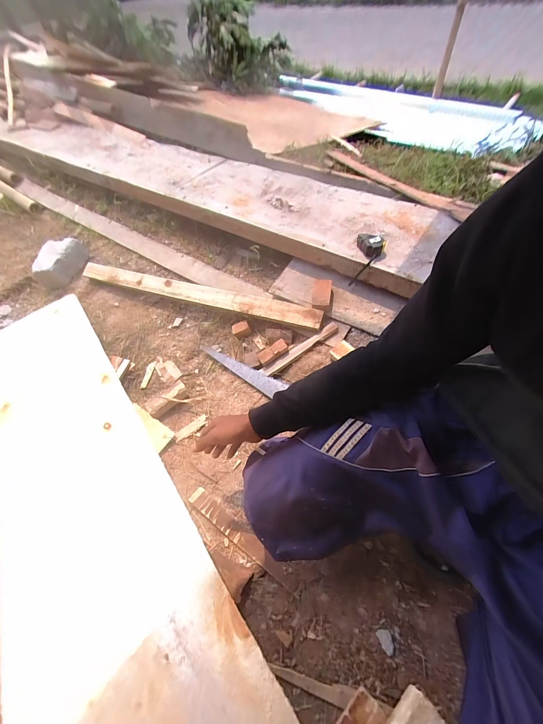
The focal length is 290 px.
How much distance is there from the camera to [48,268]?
3.653ft

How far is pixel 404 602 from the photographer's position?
0.533m

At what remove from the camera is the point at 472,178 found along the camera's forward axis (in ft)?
4.286

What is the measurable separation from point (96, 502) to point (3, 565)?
16.0 cm

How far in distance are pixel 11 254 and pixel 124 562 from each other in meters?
1.553

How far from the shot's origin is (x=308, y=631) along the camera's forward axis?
0.521 metres

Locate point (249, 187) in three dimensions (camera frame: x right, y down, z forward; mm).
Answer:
(-89, -715, 1172)

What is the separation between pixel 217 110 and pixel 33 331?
2.067 metres

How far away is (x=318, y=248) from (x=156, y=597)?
92.3 cm

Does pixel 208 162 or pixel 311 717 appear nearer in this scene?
pixel 311 717

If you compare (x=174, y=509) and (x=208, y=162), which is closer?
(x=174, y=509)

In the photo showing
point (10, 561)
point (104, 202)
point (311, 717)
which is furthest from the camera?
point (104, 202)

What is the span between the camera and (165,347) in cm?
97.8

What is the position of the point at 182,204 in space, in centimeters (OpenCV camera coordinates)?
(-36.1, -63.5, 115.6)

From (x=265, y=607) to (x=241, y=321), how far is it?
2.385 ft

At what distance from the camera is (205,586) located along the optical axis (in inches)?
17.04

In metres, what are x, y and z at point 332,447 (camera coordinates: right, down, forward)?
(0.097, 0.136, 0.457)

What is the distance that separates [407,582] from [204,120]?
2.063 metres

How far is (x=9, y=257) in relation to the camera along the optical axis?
133.5 centimetres

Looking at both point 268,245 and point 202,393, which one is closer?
point 202,393

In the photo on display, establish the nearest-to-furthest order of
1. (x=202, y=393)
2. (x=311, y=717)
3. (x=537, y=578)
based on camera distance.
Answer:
(x=537, y=578) < (x=311, y=717) < (x=202, y=393)

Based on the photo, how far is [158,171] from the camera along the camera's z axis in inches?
52.43

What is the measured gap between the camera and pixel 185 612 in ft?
1.366
